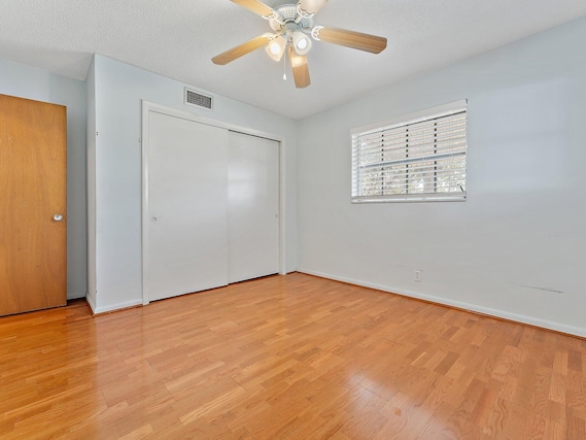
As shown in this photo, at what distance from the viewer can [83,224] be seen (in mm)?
3185

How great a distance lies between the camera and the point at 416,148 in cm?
291

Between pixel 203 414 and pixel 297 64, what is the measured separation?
2417 millimetres

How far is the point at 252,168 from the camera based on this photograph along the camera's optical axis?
12.9ft

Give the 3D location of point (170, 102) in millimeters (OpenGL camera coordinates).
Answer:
(-1386, 1339, -3062)

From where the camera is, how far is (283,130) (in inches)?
165

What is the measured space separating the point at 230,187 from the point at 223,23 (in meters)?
1.94

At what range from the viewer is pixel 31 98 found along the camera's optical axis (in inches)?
114

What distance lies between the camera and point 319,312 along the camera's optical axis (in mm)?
2565

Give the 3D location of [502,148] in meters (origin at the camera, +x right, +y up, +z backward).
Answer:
(1.93, 0.65, -2.30)

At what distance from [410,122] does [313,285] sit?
7.74 ft

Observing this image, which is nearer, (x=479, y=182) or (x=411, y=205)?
(x=479, y=182)

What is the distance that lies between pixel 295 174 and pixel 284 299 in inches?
85.2

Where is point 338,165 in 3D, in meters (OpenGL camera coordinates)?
(0.67, 0.79, -3.76)

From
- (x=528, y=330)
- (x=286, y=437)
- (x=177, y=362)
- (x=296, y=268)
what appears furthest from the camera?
(x=296, y=268)

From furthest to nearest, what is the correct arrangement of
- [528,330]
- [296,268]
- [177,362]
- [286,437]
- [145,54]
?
[296,268], [145,54], [528,330], [177,362], [286,437]

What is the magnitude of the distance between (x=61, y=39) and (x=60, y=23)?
10.6 inches

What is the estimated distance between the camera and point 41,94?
293cm

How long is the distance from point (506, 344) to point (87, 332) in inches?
129

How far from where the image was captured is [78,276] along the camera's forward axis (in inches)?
124

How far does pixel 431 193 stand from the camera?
9.14 ft

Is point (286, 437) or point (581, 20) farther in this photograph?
point (581, 20)

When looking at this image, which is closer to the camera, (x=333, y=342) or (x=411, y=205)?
(x=333, y=342)
